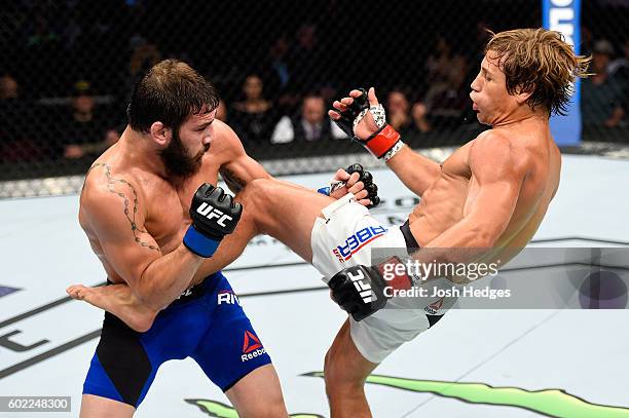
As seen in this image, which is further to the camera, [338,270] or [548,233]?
[548,233]

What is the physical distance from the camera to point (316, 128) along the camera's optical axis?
6902 mm

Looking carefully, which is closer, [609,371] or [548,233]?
[609,371]

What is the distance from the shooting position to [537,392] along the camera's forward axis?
304cm

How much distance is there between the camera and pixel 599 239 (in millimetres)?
4656

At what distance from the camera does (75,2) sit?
6.85 metres

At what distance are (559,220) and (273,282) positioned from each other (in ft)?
5.89

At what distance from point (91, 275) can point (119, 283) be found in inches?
82.1

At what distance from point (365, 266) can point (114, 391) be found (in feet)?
2.41

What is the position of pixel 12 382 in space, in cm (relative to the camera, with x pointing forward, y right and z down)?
(328, -112, 64)

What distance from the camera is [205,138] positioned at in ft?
7.71

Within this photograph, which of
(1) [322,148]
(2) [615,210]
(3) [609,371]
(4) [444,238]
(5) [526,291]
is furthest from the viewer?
(1) [322,148]

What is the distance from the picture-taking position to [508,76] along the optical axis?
2350mm

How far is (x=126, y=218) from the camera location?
7.43 feet

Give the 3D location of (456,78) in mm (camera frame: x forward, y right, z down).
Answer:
(7312, 1177, -1079)

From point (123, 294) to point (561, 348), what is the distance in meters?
1.82

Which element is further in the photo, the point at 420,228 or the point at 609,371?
the point at 609,371

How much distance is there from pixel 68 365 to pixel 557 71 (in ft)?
7.14

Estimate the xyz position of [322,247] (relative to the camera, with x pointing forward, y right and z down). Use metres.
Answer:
(2.45, 0.02, 0.11)

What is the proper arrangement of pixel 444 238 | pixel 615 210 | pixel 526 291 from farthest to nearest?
1. pixel 615 210
2. pixel 526 291
3. pixel 444 238

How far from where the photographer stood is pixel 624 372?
10.4 feet

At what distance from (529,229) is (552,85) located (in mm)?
416

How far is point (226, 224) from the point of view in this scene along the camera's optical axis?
83.2 inches
